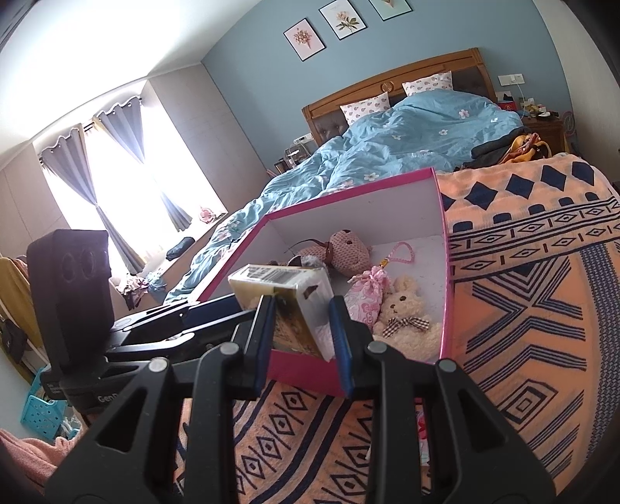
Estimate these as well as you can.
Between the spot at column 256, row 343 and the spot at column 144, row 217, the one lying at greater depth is the spot at column 144, row 217.
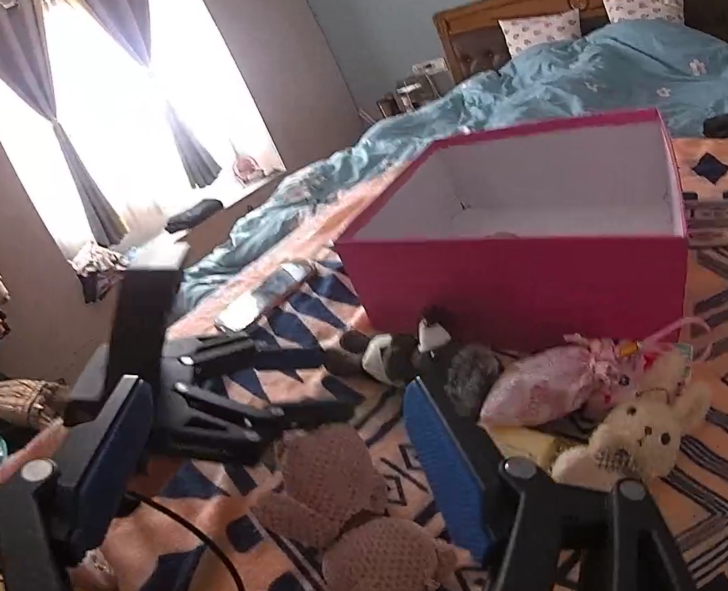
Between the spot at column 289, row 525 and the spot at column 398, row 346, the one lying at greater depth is the spot at column 398, row 346.
